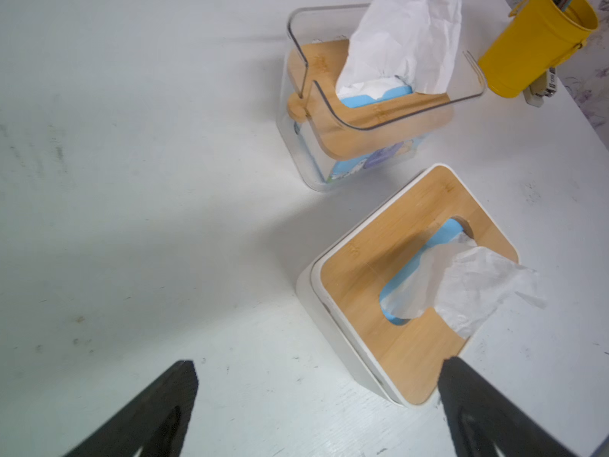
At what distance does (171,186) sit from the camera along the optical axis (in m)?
0.256

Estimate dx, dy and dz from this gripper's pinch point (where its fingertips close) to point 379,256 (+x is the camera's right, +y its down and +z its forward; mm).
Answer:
(53, -29, 102)

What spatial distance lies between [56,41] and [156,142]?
14.7 cm

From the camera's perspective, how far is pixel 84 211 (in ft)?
0.768

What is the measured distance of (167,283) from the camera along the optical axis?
0.230 metres

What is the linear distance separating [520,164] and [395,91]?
0.878 ft

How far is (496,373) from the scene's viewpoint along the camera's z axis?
0.267 meters

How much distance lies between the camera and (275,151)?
29.2cm

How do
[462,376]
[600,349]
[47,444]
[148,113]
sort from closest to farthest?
[462,376]
[47,444]
[148,113]
[600,349]

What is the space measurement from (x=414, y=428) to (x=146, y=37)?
478 mm

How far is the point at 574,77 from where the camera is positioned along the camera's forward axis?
537 mm

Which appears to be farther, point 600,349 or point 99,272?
point 600,349

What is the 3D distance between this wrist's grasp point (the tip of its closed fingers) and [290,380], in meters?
0.151

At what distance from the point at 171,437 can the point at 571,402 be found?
0.416m

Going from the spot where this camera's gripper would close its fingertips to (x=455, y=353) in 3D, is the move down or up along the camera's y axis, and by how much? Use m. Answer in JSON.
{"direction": "down", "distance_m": 0.039}

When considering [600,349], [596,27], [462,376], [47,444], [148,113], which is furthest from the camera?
[596,27]

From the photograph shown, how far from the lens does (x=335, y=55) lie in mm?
248

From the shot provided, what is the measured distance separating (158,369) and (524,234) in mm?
450

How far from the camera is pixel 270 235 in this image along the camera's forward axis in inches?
10.29

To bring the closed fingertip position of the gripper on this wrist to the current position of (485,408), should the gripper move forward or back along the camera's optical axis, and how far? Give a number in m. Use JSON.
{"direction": "back", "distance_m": 0.028}

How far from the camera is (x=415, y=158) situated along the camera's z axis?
334mm

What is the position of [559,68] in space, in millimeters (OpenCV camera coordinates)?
(596, -350, 557)

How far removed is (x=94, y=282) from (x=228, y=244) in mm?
107

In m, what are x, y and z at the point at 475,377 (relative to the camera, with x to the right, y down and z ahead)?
(0.053, 0.043, 0.077)

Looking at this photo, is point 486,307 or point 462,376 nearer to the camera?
point 462,376

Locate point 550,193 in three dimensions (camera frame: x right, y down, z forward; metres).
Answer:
(0.383, -0.051, 0.375)

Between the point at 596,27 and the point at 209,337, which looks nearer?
the point at 209,337
